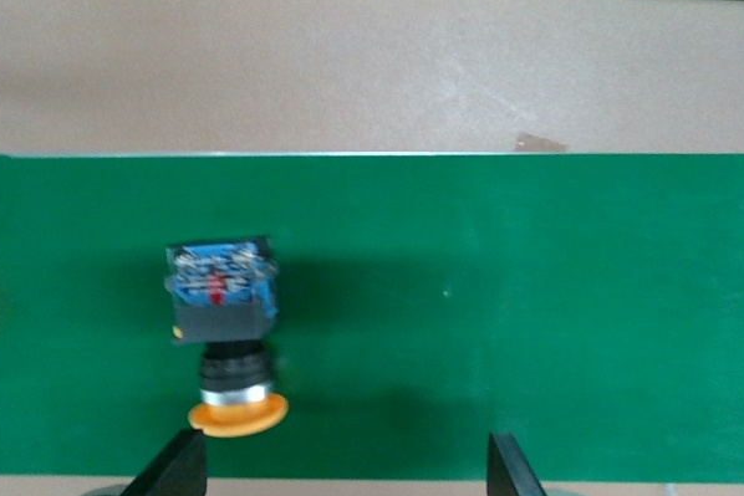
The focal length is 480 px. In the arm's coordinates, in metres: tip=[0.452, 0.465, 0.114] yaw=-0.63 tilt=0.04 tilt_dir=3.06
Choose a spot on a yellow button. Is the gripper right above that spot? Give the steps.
Yellow button: pixel (224, 331)
Where the gripper would land: (361, 388)
Error right in the picture ≈ -0.051 m
Error up in the picture ≈ 0.033 m
Picture right, in the arm's axes = (cos(yaw), sin(yaw)) = (cos(-0.63), sin(-0.63)) = (0.808, -0.589)
Picture up, in the arm's axes = (-sin(yaw), cos(yaw)) = (0.589, 0.808)
Move = error right × picture right + error up × picture up = -0.051 × (0.808, -0.589) + 0.033 × (0.589, 0.808) = (-0.022, 0.057) m
Goal = tip + move = (0.452, 0.465) + (-0.022, 0.057) = (0.430, 0.522) m
Distance to move = √((-0.022)² + 0.057²) = 0.061 m
Lined up (within 0.02 m)? 0.061 ≥ 0.02, so no
